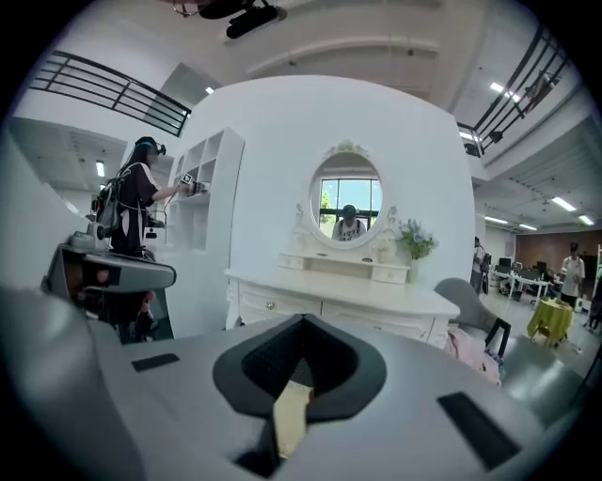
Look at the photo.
### I want to know how far the spot at (360,208) is from the small potted plant at (414,240). [centimetres] Format: JSON
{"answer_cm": 37}

### i need the depth for the small potted plant at (414,240)
[centimetres] Format: JSON
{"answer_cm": 57}

### From this vantage point, how far off is the spot at (378,159), in centimetres? Format: JSON
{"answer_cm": 77}

